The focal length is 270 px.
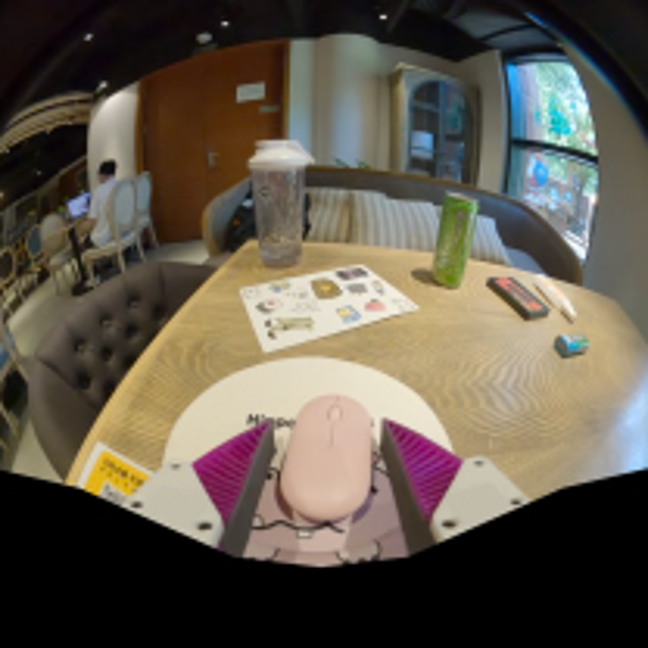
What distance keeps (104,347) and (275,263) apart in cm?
45.3

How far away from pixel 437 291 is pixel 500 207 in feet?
4.20

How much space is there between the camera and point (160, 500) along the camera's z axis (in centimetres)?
6.8

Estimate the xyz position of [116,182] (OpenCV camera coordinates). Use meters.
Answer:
(-1.782, -1.214, 1.556)

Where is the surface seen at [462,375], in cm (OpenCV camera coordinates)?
(14.7, 5.5, 25.9)

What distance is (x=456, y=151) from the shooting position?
204.9cm

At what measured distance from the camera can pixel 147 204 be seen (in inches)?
95.36

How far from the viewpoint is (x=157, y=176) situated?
247.0cm

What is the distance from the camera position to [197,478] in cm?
8.7

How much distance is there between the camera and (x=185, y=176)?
251.9 centimetres

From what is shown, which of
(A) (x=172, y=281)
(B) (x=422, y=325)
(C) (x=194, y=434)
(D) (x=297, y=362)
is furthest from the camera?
(A) (x=172, y=281)

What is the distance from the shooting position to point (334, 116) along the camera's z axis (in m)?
2.13

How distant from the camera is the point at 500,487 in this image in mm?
70

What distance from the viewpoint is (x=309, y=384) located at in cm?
25.0

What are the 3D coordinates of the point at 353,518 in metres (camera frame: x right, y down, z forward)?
(0.020, 0.130, 0.146)

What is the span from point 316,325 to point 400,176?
1.33m

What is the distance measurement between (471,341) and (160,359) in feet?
1.23

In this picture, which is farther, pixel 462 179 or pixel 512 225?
pixel 462 179

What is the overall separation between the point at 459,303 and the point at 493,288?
0.11 m

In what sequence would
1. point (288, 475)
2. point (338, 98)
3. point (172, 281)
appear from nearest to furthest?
point (288, 475), point (172, 281), point (338, 98)

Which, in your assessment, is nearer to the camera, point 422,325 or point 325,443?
point 325,443

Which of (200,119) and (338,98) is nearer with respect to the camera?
(338,98)

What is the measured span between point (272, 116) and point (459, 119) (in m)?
1.93
